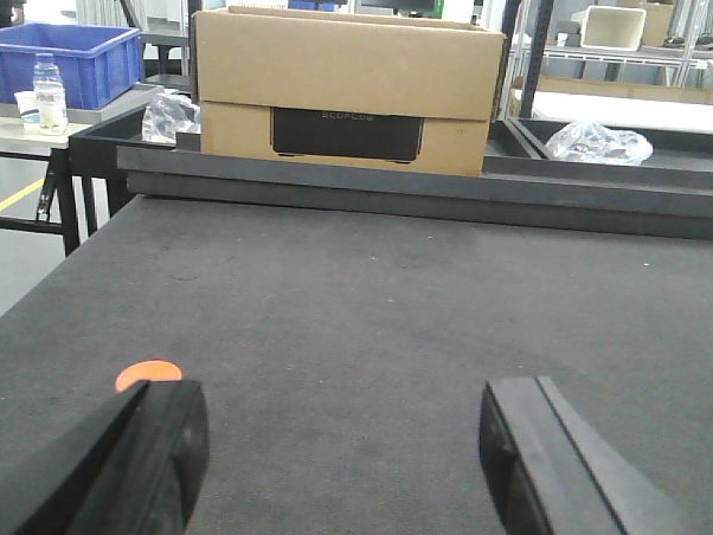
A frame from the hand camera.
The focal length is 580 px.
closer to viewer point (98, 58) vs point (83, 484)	point (83, 484)
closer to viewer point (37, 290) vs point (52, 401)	point (52, 401)
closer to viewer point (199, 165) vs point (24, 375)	point (24, 375)
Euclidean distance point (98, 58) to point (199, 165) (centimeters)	78.3
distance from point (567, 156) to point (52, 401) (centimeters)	143.4
